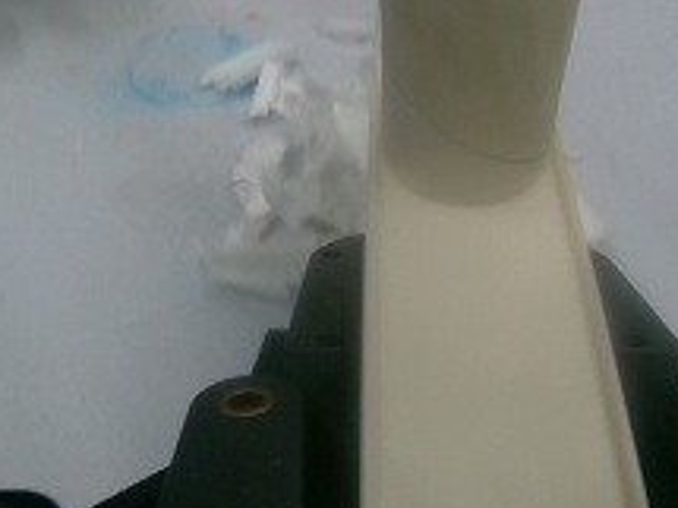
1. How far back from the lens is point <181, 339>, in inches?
~7.7 inches
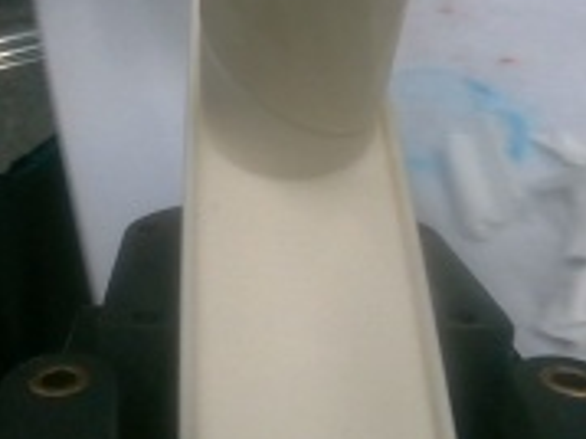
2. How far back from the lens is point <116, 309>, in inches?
~3.3 inches
